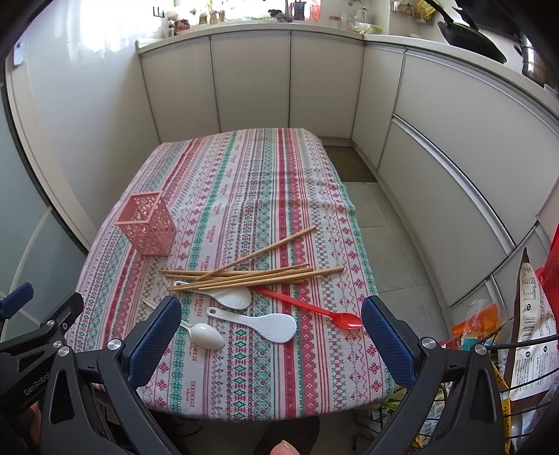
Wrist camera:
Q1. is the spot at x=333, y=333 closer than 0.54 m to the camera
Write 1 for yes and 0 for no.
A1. 1

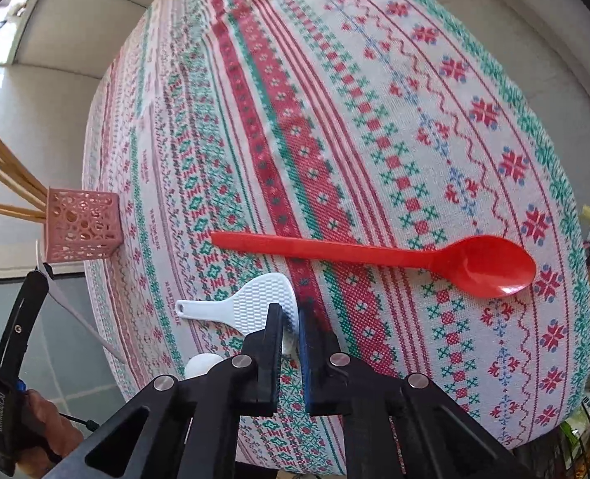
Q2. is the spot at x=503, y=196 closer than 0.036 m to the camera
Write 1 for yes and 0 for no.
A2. 0

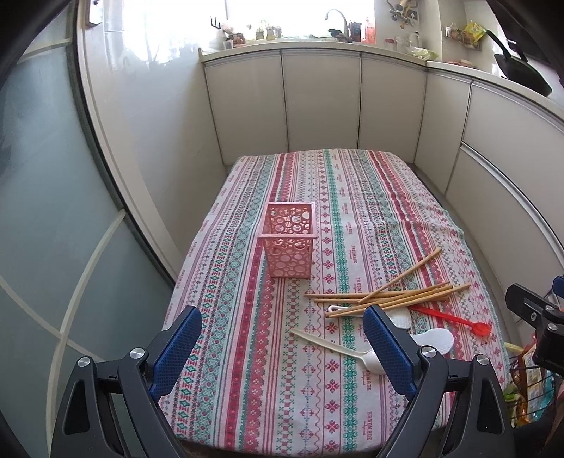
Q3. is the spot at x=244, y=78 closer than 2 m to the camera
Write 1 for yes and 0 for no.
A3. 1

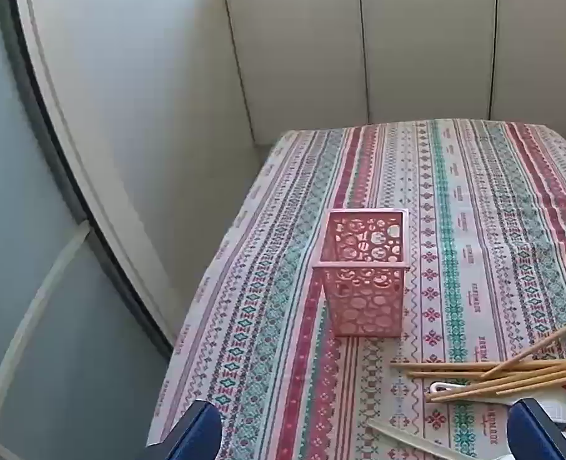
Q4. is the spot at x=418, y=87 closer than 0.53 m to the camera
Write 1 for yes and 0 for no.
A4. 0

